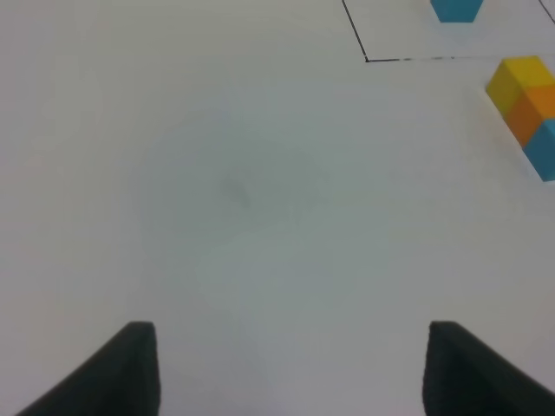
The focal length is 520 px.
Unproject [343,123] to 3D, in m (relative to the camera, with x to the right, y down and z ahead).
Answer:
(0.055, -0.079, 0.474)

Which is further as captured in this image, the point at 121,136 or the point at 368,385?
the point at 121,136

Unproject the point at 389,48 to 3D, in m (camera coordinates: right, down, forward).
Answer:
(0.110, -0.168, 0.543)

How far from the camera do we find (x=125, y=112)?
452mm

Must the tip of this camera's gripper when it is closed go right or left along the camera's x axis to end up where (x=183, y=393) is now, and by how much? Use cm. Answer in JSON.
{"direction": "left", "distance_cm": 6.4}

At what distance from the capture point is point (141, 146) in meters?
0.432

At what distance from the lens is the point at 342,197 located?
425mm

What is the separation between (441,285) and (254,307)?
139 mm

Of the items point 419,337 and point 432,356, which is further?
point 419,337

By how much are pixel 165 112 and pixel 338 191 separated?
16.6 centimetres

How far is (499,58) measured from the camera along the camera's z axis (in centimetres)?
55.1

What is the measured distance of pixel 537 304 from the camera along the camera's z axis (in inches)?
15.25

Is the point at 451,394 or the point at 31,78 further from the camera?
the point at 31,78

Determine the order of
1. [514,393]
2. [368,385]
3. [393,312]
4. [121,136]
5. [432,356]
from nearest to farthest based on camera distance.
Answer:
[514,393] < [432,356] < [368,385] < [393,312] < [121,136]

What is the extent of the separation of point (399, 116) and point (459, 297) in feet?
0.600

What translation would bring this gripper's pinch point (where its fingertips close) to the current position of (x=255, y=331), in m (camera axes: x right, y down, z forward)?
(-0.021, 0.050, 0.228)

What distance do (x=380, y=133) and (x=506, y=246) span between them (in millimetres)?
143

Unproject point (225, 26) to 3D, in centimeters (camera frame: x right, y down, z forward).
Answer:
(-5.8, -18.7, 53.4)

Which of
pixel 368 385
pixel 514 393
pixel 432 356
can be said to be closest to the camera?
pixel 514 393

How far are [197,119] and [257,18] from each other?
0.516ft

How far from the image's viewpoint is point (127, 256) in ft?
1.223

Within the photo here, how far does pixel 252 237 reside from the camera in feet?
1.291

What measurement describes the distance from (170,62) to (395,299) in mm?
299

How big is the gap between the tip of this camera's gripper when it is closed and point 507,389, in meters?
0.049

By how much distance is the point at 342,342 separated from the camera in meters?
0.354

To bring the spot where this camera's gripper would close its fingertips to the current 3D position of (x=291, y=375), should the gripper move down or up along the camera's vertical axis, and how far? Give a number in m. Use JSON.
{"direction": "down", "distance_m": 0.075}

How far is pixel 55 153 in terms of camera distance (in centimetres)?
41.9
